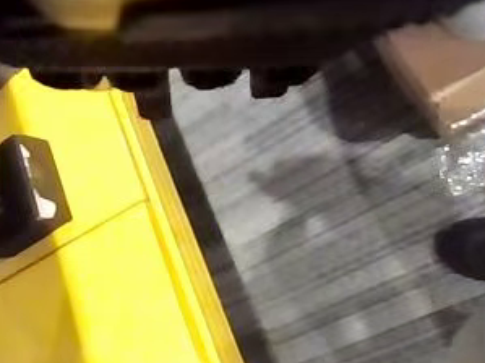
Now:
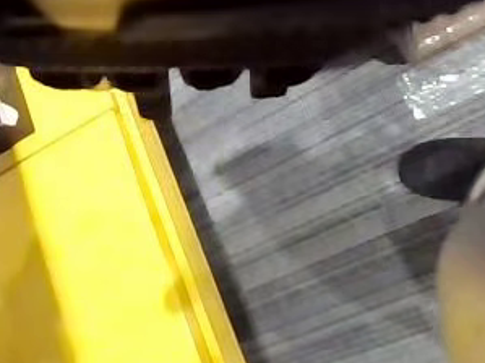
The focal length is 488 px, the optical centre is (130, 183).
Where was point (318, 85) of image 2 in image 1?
[349, 156]
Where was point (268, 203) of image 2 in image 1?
[304, 278]
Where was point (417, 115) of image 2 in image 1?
[454, 192]
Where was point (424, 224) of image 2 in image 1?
[465, 306]
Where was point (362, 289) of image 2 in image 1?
out of view
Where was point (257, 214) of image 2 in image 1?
[293, 290]
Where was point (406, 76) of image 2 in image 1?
[440, 151]
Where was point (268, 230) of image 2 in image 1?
[305, 307]
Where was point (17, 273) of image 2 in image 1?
[52, 356]
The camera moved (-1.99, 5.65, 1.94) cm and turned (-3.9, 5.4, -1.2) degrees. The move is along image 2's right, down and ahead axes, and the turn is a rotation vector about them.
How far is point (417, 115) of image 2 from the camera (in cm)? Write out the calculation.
In image 1: (454, 192)
Lens distortion: small
Corrected for the turn = (454, 192) rotated by (3.9, -5.4, 1.2) degrees = (392, 165)
Disparity in y = 165 - 115 = 50 px
Pixels from centre = 165 - 183 = -18 px
Depth = (focal length * move down - pixels from centre * move ahead) / disparity = (488 * 5.65 - (-18) * 1.94) / 50 = (2757.2 - (-34.92)) / 50 = 2792.12 / 50 = 55.8 cm
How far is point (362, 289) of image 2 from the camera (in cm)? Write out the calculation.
In image 1: out of view, so can't triangulate
Depth by eye: about 59.6 cm
